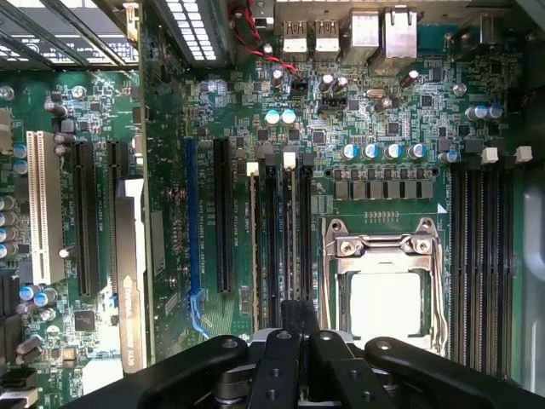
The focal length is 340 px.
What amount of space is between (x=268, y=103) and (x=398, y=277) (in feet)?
0.426

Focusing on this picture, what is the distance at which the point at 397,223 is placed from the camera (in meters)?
0.205

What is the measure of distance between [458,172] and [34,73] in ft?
0.851

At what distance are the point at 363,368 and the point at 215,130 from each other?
0.155 metres

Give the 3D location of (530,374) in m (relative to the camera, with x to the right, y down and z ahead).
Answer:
(0.161, 0.104, 0.207)

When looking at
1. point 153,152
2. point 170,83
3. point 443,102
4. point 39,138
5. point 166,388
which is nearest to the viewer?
point 166,388

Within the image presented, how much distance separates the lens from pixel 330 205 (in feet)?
0.667

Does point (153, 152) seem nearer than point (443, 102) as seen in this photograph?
Yes

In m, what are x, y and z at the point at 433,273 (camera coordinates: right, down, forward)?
(0.098, 0.040, 0.204)

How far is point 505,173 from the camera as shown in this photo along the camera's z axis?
0.203 m

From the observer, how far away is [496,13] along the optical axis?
17.7cm

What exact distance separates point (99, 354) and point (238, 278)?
0.097 meters

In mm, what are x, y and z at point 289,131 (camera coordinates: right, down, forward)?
(11, -46, 201)

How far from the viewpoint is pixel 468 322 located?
0.683ft

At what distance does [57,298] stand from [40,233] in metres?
0.043

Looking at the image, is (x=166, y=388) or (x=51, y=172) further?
(x=51, y=172)

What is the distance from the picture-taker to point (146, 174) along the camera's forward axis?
0.130 meters

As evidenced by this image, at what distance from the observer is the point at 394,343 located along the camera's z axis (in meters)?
0.102

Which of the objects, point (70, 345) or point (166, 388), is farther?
point (70, 345)

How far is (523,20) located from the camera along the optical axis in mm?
183

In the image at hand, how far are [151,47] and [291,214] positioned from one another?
0.112 metres

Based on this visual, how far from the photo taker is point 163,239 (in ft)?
0.485

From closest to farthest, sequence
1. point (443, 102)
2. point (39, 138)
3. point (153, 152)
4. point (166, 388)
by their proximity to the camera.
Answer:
1. point (166, 388)
2. point (153, 152)
3. point (39, 138)
4. point (443, 102)
